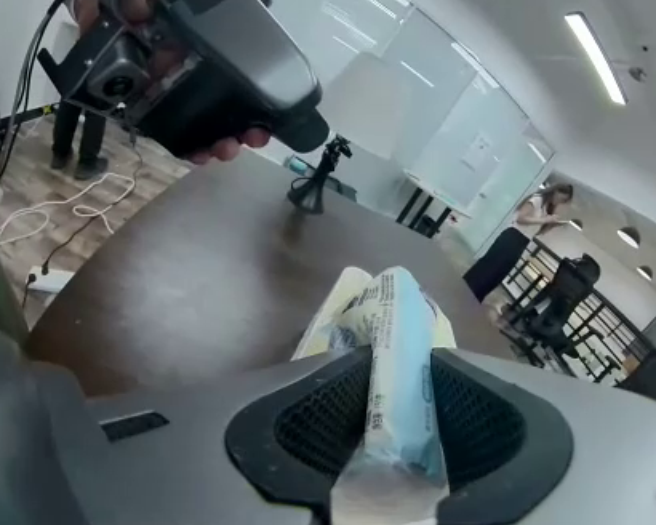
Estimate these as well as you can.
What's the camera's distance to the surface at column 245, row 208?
484 millimeters
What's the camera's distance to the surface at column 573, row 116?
2037 millimeters
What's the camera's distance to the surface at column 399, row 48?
1963 millimeters
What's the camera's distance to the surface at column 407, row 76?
2142 millimeters
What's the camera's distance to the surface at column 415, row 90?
2234 millimeters
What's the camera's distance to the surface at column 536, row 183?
2825 millimeters
